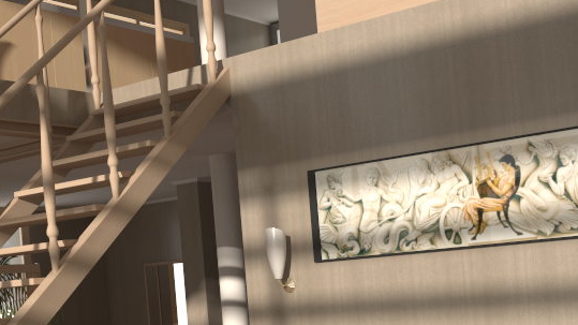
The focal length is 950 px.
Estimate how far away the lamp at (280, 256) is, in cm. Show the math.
Opposite edges: (277, 227), (285, 291)
Physical size ≈ 34.4 cm
Apparent size = √((285 − 277)² + (291 − 227)²) = 64 px
Distance = focal length × physical size ÷ apparent size = 950 × 34.4 ÷ 64 = 510.6 cm
